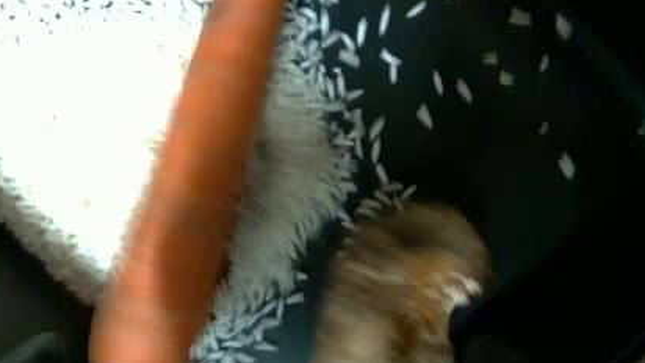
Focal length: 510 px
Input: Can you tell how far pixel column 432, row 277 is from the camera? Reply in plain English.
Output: The photo places pixel column 432, row 277 at a depth of 13.8cm.
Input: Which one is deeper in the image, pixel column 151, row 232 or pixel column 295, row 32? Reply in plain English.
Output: Of pixel column 295, row 32 and pixel column 151, row 232, the more remote from the camera is pixel column 295, row 32.
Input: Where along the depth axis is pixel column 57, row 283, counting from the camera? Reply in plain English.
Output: Pixel column 57, row 283 has a depth from the camera of 15.2cm.
